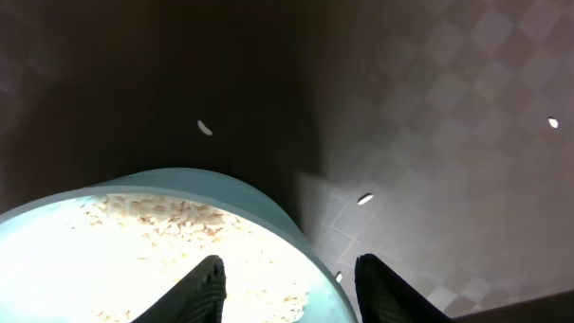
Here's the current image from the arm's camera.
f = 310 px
sensor-to-spot at pixel x=405, y=299 distance:
6.5 cm
depth at the spot at pixel x=337, y=18:
10.3 cm
line length the spot at pixel x=48, y=74 to the spot at pixel x=322, y=212:
10.9 cm
sensor-to-spot at pixel x=45, y=59 distance:
10.2 cm
